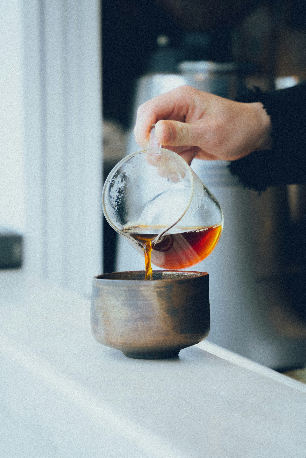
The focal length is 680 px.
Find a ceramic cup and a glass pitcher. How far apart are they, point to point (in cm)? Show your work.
Ceramic cup: pixel (150, 312), depth: about 46.6 cm
Glass pitcher: pixel (162, 208), depth: about 55.0 cm
Gap in the image plane: about 7.5 cm
Depth gap = 55.0 - 46.6 = 8.4 cm
Straight-line distance = sqrt(gap in the image plane^2 + depth gap^2) = sqrt(7.5^2 + 8.4^2) = 11.3 cm
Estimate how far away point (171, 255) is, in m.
0.55
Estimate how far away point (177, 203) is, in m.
0.54
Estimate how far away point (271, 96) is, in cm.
77.2
